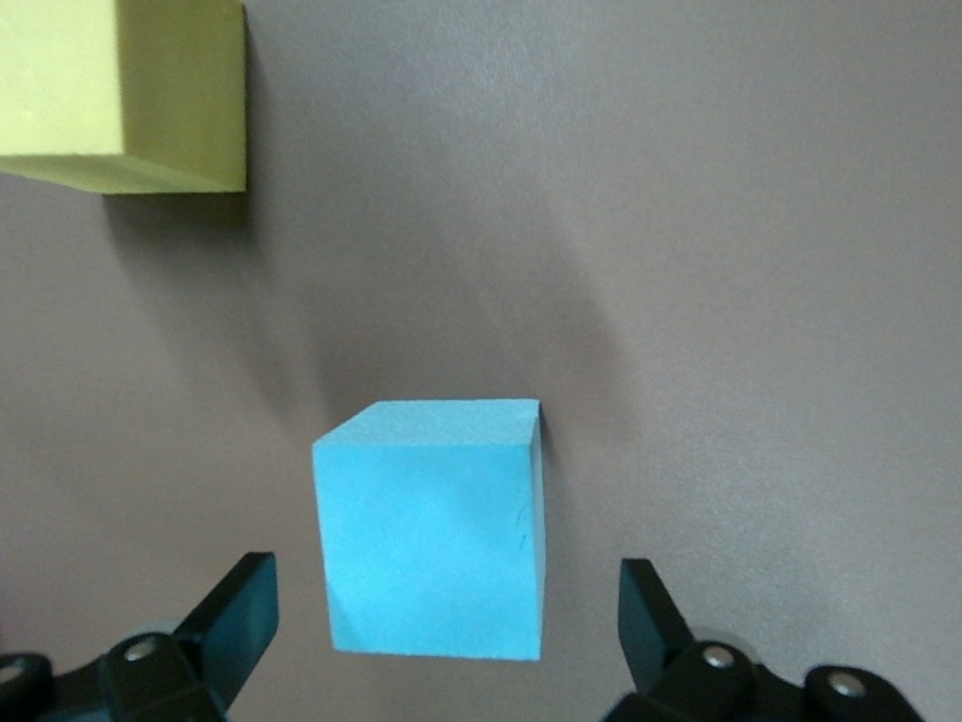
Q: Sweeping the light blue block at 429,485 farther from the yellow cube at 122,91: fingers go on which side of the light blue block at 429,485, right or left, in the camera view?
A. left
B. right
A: A
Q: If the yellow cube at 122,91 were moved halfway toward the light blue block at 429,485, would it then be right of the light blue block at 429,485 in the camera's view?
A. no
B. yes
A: A
